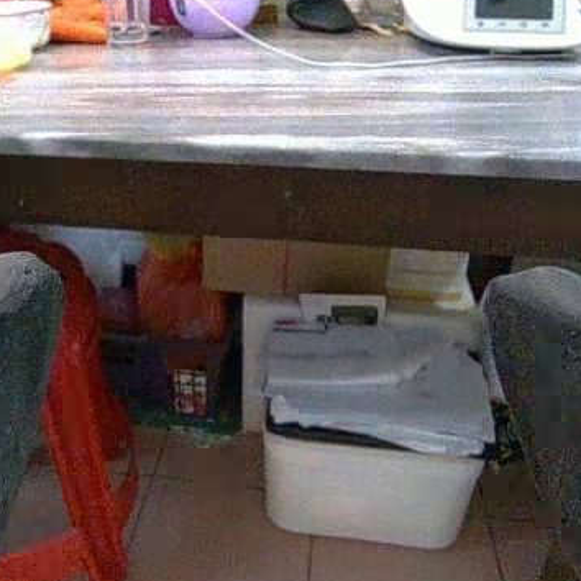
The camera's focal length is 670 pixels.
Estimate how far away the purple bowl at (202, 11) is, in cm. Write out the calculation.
Real size: about 11.9 cm
Opposite edges: (173, 11), (256, 11)
Apparent size = 256 - 173 = 83 px
Depth = focal length * real size / apparent size = 670 * 11.9 / 83 = 96.1 cm
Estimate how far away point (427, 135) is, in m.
0.52
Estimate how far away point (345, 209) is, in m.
0.55
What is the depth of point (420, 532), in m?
0.99
